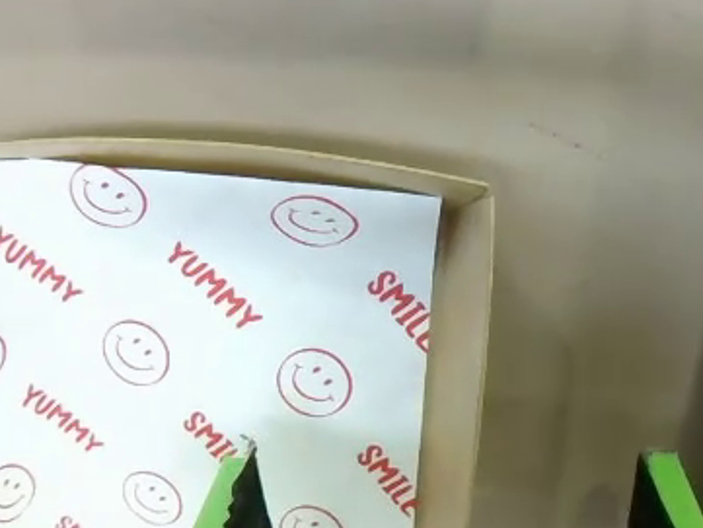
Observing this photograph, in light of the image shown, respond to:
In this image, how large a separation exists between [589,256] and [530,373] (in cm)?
3.0

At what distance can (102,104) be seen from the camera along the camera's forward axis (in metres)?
0.162

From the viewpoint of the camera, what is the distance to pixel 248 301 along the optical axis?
161 mm

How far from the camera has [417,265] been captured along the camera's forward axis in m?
0.153

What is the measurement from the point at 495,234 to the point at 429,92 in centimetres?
3.4

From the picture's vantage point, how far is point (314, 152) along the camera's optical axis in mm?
153

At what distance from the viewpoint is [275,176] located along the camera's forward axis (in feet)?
0.501

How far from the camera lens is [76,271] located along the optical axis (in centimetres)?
15.8

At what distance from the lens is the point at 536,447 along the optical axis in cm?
16.1

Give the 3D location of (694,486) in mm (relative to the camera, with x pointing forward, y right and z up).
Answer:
(156, 85, -56)

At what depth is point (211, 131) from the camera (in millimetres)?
158

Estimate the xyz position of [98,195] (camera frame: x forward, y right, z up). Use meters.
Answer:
(0.146, -0.055, 0.015)

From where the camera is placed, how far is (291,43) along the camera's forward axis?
5.92 inches

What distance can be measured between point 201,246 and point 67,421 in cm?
6.7

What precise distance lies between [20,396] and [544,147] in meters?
0.141

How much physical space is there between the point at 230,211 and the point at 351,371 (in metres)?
0.048

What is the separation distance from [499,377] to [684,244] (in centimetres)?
5.2

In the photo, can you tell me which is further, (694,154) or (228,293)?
(228,293)

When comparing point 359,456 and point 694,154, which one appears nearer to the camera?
point 694,154

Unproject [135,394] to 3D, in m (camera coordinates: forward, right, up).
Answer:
(0.175, -0.056, -0.033)
